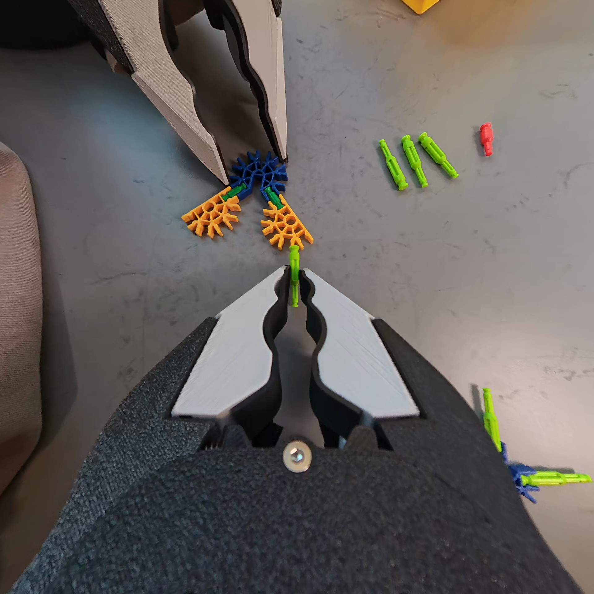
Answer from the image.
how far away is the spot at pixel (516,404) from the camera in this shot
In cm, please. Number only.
14

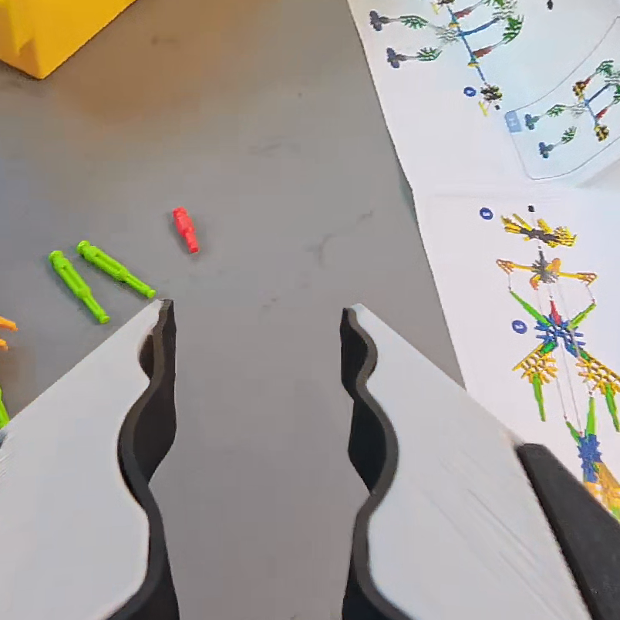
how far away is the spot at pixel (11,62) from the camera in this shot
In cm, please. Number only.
30

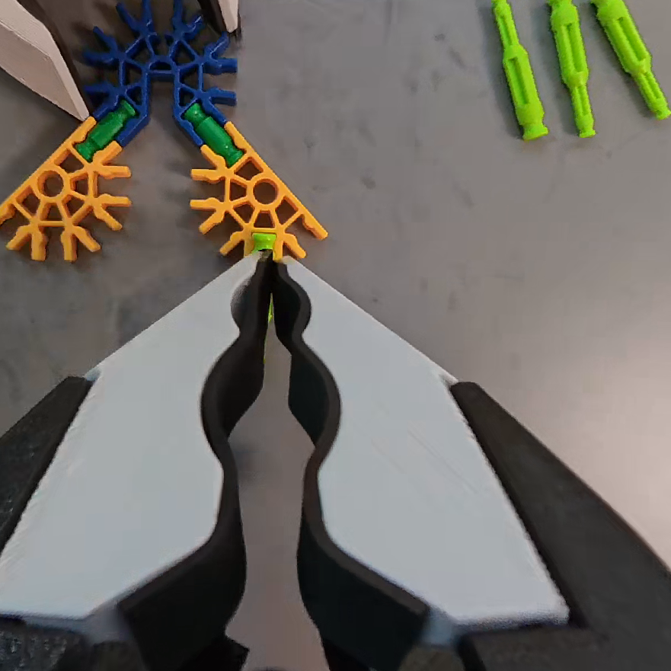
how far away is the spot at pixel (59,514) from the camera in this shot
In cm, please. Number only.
7

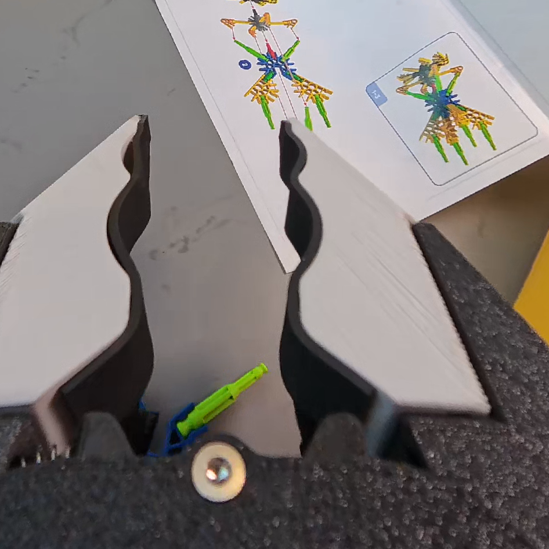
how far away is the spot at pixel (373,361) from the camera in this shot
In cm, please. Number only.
7

